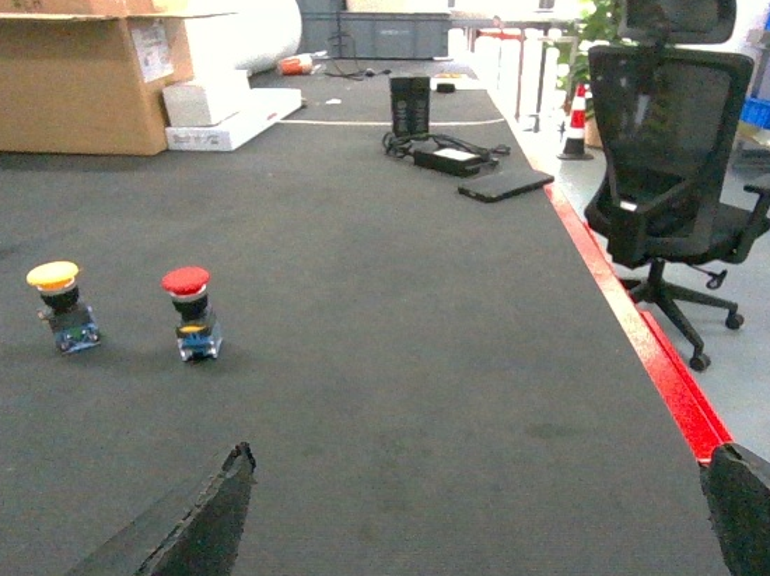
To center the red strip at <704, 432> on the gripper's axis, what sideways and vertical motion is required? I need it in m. right by 0.21 meters / down by 0.22 meters
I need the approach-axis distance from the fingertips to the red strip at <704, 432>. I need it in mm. around 270 millimeters
